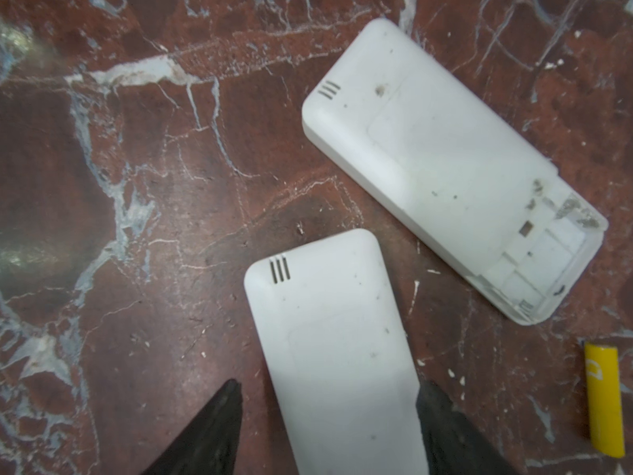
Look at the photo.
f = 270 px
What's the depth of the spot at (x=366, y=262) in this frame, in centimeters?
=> Roughly 10.0 cm
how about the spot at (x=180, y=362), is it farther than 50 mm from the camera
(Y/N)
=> Y
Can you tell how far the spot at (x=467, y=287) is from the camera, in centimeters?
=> Roughly 11.8 cm
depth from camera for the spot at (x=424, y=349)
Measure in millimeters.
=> Roughly 116 mm
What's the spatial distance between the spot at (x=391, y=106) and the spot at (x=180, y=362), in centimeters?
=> Roughly 12.9 cm
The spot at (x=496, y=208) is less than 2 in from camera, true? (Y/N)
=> N
